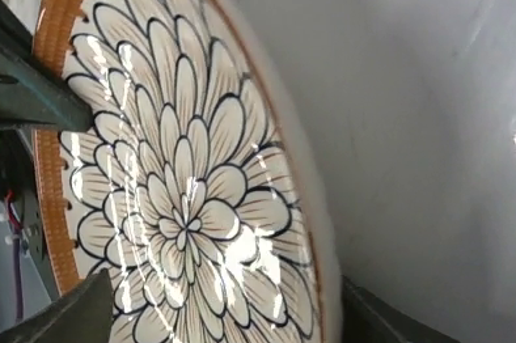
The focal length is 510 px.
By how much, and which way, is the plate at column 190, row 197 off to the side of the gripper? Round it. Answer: 1 centimeter left
